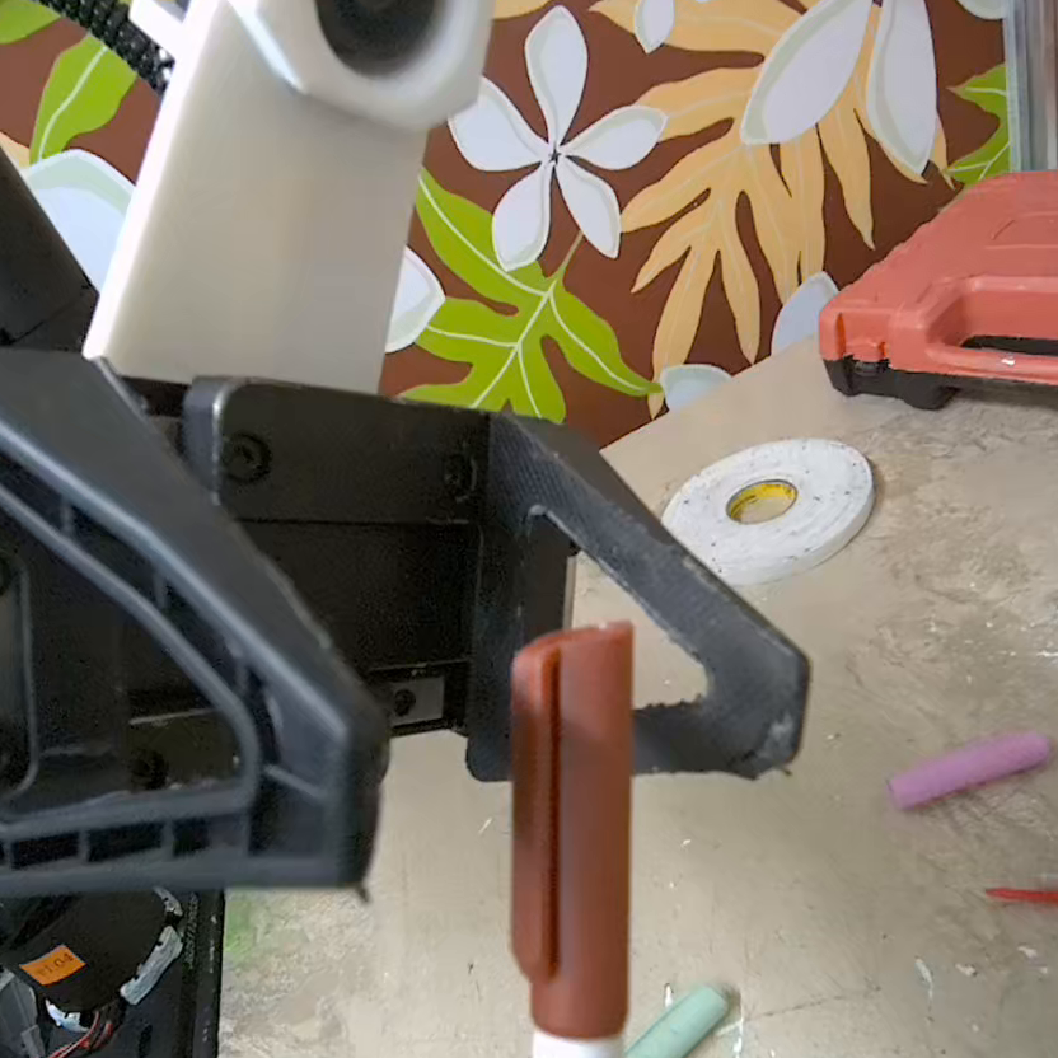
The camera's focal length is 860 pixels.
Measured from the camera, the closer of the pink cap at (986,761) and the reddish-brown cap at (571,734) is the reddish-brown cap.
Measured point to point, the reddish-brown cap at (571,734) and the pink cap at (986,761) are 0.28 m apart.
